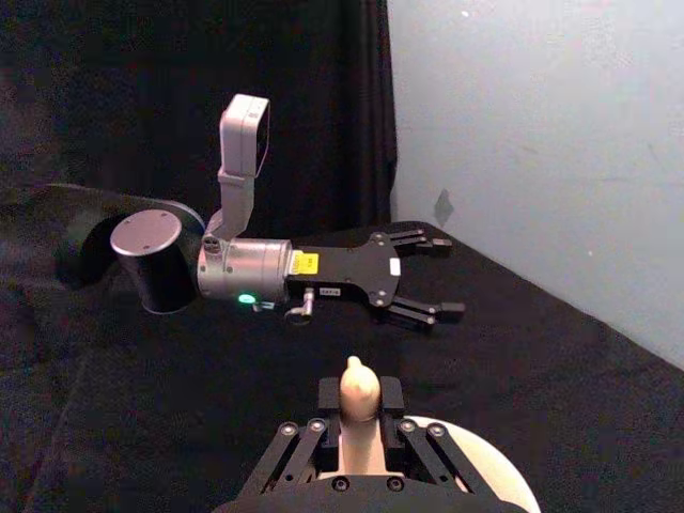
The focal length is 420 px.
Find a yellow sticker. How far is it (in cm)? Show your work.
Pixel: (305, 262)
Edges: (291, 262), (317, 263)
Span in the image = √((317 - 291)² + (263 - 262)²) = 26 px
True span ≈ 2.3 cm
Distance = focal length × true span / span in the image = 420 × 2.3 / 26 = 37.2 cm
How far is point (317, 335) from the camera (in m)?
0.513
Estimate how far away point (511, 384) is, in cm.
41.3
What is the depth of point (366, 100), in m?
0.925
